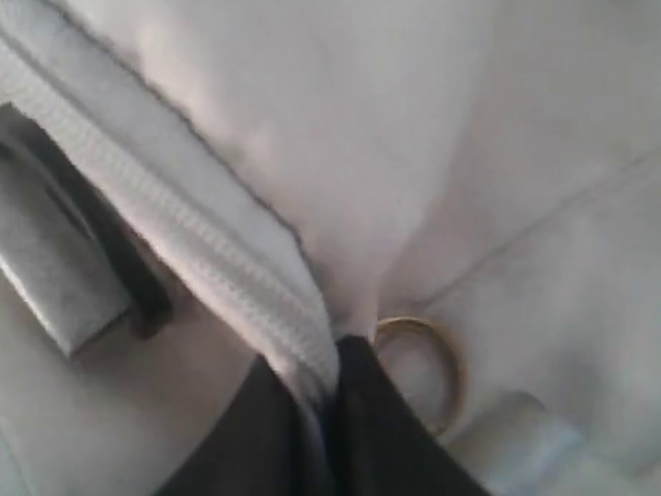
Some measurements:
Query: Quick one: point (402,415) nearer the lens than point (565,406)? Reply YES or NO.
Result: YES
Query: Quick one: point (644,226) nearer the lens than point (392,459)? Reply YES or NO.
Result: NO
Query: Quick one: point (594,436) nearer the lens than point (241,428)? Reply YES or NO.
Result: NO
Query: Where along the depth axis is point (542,482), counting from the camera? No need to be exact.
Result: 7 in
Query: Can you measure point (402,415) to point (542,482)? No need to be exact.
Result: 4 in
Query: How far is point (241,428) to point (594,436)? No need to be exact.
Result: 5 in
